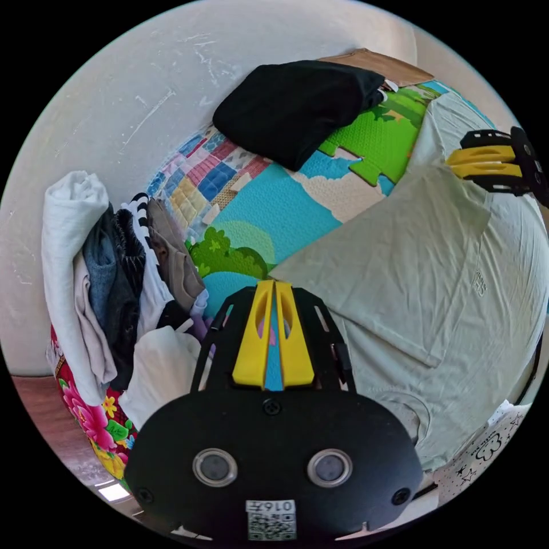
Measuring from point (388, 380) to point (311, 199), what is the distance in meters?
0.30

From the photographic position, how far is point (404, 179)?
172 millimetres

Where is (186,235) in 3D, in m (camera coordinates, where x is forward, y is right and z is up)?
(0.320, -0.200, 0.099)

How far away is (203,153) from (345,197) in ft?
1.32

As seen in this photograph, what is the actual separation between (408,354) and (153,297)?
37.4 centimetres

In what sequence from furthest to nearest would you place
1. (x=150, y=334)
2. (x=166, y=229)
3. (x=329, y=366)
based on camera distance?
1. (x=166, y=229)
2. (x=150, y=334)
3. (x=329, y=366)

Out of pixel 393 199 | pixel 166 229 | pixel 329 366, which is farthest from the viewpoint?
pixel 166 229

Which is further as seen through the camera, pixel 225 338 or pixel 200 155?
pixel 200 155

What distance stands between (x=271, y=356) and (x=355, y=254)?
0.20m

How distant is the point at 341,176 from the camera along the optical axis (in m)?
0.21

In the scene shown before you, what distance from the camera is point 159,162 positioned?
348 mm

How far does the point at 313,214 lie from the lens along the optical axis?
0.23 m

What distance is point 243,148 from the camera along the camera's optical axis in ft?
0.94

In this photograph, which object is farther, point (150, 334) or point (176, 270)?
point (176, 270)

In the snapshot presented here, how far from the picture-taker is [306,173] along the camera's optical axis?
23.5cm

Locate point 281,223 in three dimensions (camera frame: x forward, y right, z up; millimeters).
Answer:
(246, 8, 88)

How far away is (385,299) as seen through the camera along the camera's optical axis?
0.18 meters

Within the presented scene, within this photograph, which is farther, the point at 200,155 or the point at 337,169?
the point at 200,155

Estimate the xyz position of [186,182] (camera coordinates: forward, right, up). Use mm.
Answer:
(346, -242, 261)

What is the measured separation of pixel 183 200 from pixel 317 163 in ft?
1.07

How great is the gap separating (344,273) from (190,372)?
0.23 meters

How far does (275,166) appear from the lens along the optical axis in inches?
10.06

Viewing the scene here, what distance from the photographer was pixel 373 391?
0.601 feet
